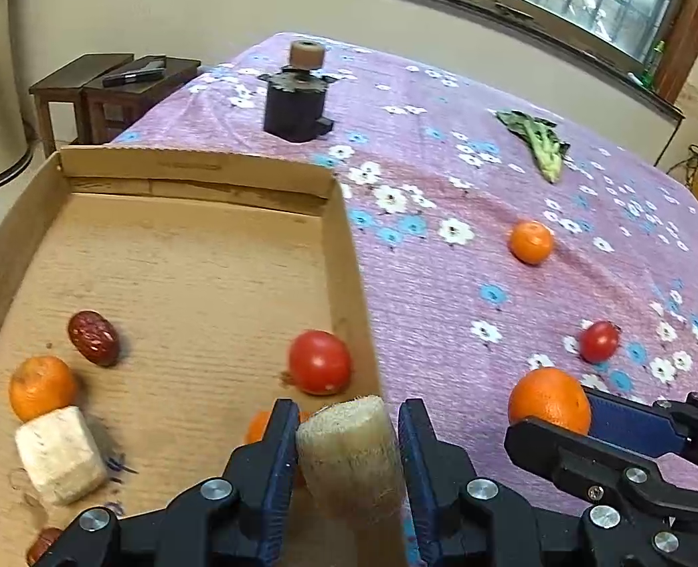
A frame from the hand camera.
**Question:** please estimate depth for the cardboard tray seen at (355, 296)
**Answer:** Approximately 21.5 centimetres

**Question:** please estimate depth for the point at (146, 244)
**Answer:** Approximately 23.6 centimetres

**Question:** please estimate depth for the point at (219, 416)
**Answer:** Approximately 17.7 centimetres

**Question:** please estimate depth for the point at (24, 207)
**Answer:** Approximately 19.2 centimetres

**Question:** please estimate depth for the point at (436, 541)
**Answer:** Approximately 6.7 centimetres

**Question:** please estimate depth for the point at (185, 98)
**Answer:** Approximately 38.2 centimetres

